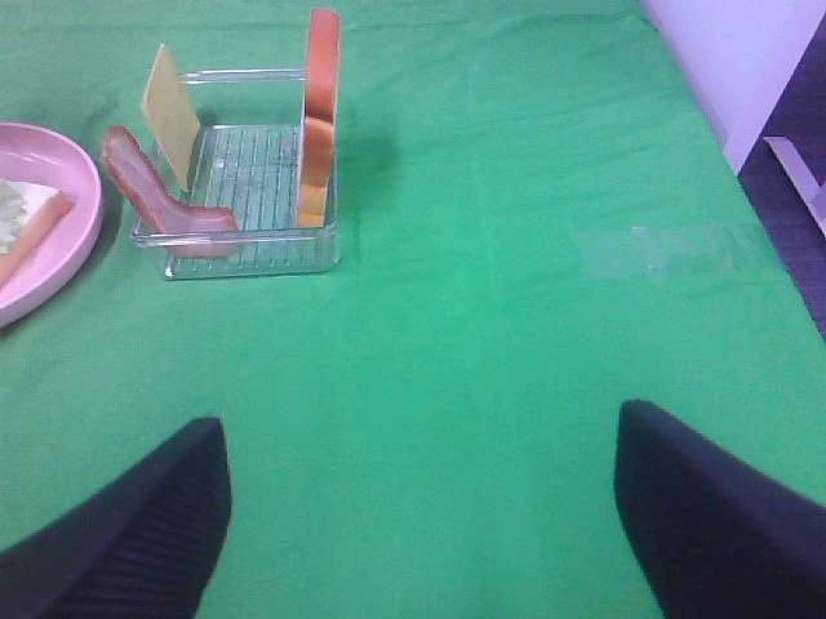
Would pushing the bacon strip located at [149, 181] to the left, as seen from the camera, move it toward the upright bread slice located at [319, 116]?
No.
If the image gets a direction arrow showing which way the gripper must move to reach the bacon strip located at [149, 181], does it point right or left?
Left.
